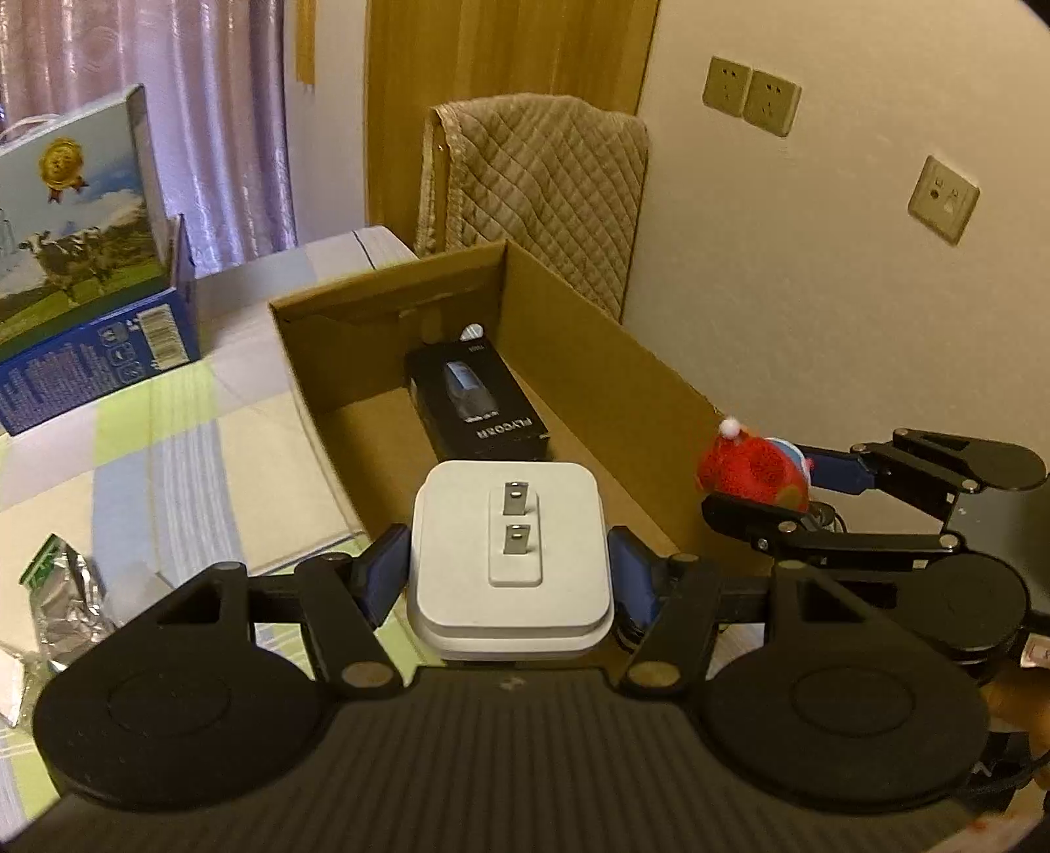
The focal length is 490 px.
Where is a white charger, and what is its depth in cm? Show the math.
Pixel: (508, 579)
Edge pixels: (411, 560), (608, 560)
Span in the image = 608 - 411 = 197 px
True span ~ 5.4 cm
Distance = focal length * true span / span in the image = 490 * 5.4 / 197 = 13.4 cm
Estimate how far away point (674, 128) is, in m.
0.715
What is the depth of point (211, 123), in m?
0.968
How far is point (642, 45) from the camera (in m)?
0.656
